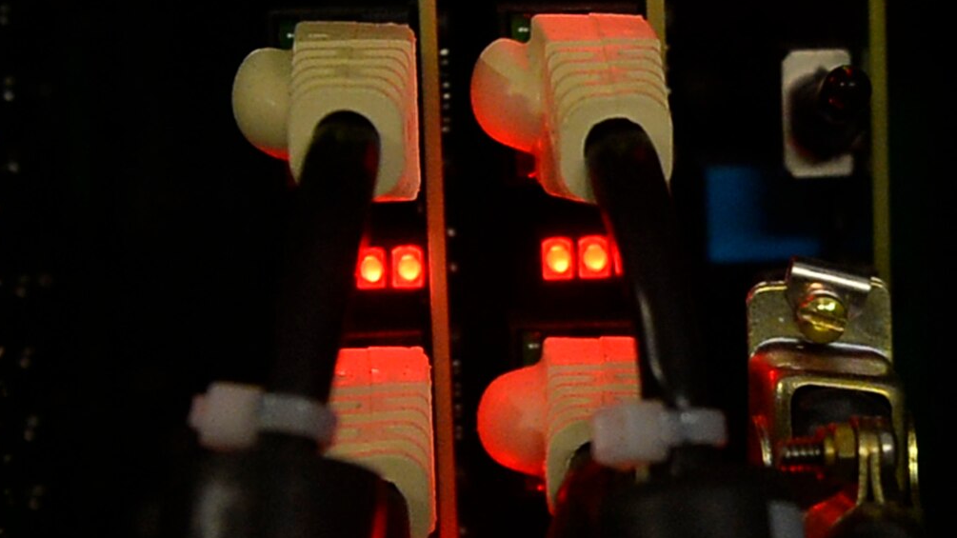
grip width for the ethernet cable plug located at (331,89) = 1.7 cm.
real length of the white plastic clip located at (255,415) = 1.2 cm.
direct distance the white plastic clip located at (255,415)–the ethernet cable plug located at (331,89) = 4.5 cm.
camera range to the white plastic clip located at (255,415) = 14.5 cm.
